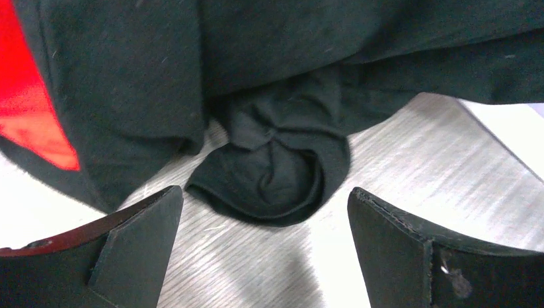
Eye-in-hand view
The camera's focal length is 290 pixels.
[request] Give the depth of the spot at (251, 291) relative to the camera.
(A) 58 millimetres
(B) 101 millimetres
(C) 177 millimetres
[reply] (C)
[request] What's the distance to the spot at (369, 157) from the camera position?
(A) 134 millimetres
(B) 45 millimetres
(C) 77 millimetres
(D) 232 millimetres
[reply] (D)
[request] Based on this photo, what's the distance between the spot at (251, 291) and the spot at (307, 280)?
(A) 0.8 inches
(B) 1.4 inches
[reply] (B)
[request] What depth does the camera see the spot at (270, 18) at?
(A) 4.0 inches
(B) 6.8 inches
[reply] (A)
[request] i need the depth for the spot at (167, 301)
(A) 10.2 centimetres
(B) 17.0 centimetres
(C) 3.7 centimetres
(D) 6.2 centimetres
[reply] (B)
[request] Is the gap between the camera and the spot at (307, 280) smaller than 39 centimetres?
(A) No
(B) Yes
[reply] (B)
